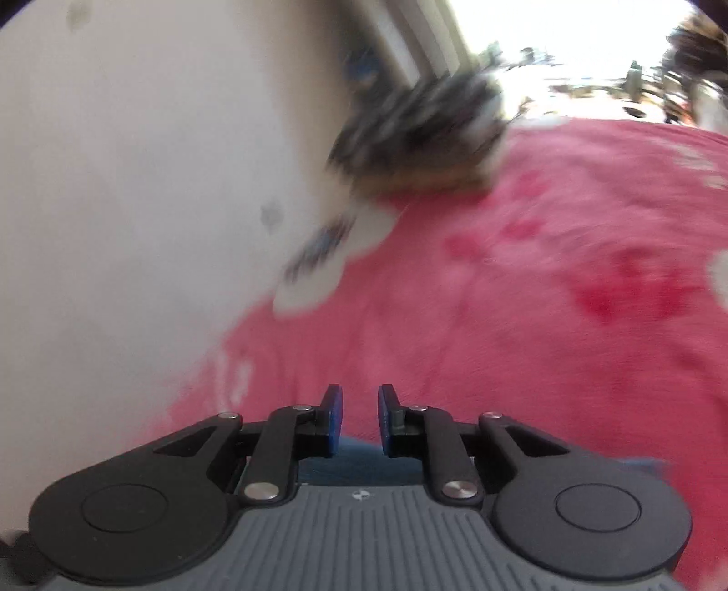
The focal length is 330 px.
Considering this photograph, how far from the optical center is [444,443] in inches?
3.04

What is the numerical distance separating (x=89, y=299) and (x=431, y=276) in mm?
984

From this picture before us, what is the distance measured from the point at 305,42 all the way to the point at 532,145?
47.92 inches

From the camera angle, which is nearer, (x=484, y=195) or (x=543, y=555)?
(x=543, y=555)

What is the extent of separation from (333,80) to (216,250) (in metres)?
0.914

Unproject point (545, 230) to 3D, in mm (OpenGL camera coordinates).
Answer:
(187, 84, -301)

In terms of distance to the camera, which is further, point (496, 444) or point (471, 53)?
point (471, 53)

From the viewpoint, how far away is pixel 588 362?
19.0 centimetres

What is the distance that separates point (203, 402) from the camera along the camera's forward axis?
32.1cm

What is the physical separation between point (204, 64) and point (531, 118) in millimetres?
1046

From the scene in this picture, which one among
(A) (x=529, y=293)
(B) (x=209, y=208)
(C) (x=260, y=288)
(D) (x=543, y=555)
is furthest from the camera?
(C) (x=260, y=288)

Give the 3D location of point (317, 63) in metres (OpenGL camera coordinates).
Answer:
(-0.185, 1.075, -1.174)

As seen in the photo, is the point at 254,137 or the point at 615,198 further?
the point at 254,137

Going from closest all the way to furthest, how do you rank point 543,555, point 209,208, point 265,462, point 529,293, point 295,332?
point 543,555
point 265,462
point 529,293
point 295,332
point 209,208

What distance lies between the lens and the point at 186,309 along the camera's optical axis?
1.035m

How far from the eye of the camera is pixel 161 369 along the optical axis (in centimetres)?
99.3

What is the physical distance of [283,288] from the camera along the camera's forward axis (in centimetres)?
41.5

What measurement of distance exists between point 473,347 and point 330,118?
1379 millimetres

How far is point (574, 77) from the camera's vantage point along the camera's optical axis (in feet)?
4.855

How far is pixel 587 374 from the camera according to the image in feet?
0.605

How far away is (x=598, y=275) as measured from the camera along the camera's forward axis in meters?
0.234

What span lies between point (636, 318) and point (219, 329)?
1.182 m

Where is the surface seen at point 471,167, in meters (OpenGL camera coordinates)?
(0.140, 0.184, -0.387)
